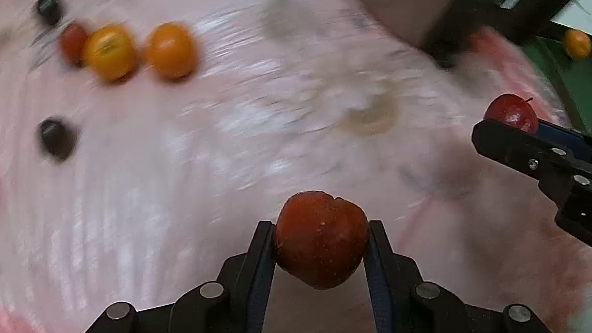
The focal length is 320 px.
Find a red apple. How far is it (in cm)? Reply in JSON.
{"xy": [319, 230], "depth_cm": 9.8}
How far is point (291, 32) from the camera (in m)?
0.222
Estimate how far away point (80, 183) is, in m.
0.156
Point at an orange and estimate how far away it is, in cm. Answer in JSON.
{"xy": [110, 55], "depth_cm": 16.5}
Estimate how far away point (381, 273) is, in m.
0.086
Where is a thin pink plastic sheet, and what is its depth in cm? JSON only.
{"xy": [302, 95], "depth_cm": 20.4}
